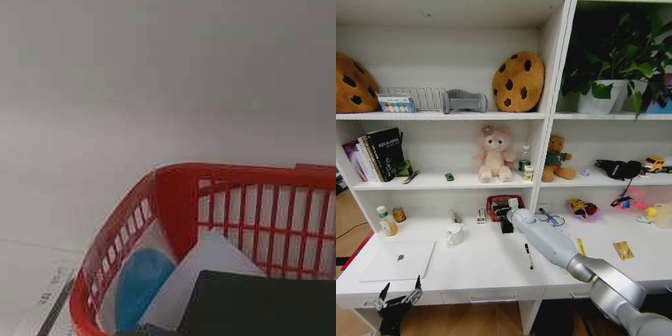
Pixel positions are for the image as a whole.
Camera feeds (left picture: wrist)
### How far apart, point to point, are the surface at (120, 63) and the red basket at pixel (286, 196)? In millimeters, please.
Straight line: 147 mm.

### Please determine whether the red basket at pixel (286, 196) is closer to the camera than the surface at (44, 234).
yep

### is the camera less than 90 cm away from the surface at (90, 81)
yep

